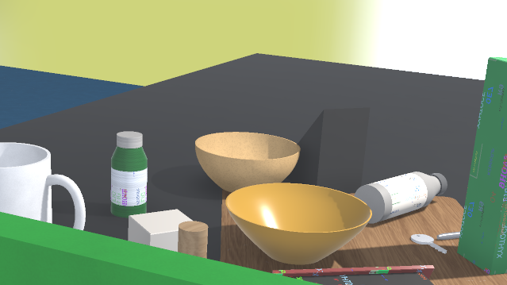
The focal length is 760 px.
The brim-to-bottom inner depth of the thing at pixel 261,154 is 2.0 inches.
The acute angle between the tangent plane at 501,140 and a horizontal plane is 90°.
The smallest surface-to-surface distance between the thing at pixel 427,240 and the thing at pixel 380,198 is 1.6 inches.
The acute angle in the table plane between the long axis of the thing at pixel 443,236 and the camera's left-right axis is 24°.
